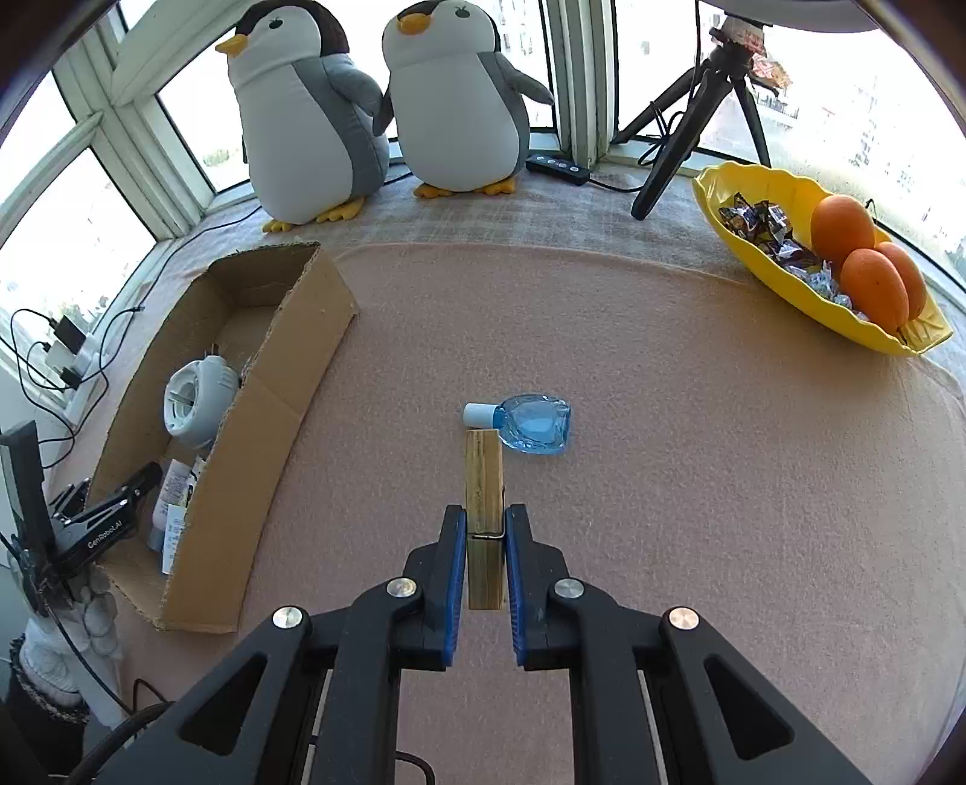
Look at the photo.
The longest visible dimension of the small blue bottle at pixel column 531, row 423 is 55mm.
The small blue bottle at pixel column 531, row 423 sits 184mm from the camera.
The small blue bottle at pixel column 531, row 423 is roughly 28mm across.
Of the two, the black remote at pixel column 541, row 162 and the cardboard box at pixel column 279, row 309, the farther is the black remote.
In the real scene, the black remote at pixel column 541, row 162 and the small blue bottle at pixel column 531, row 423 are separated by 299mm, point to point.
